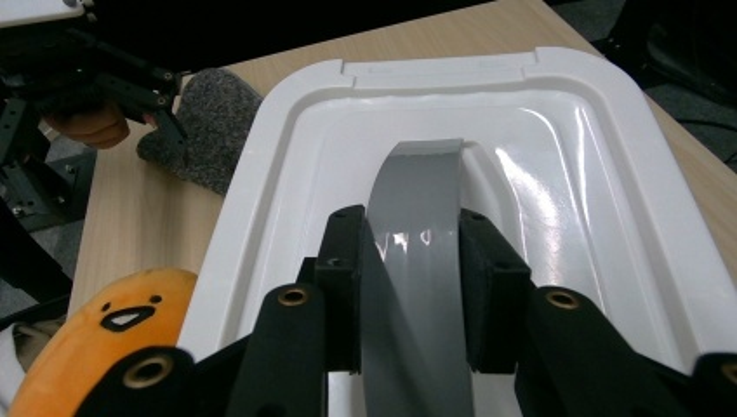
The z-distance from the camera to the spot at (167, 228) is 14.3 inches.
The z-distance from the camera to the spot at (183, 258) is 13.5 inches.
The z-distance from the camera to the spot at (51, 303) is 20.7 inches.
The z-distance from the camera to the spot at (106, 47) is 10.7 inches.
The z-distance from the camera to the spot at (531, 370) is 2.5 inches.
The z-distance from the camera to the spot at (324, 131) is 7.2 inches.
